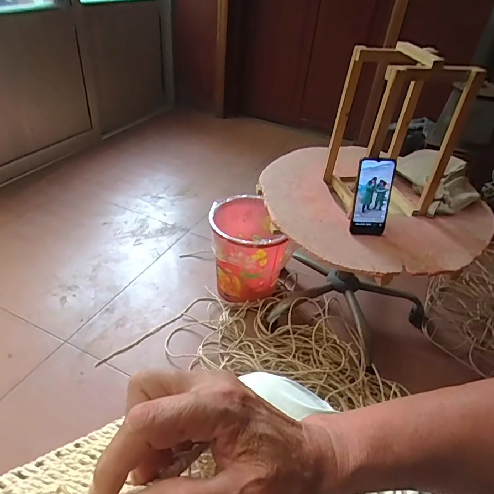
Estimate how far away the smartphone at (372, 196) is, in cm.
84.7
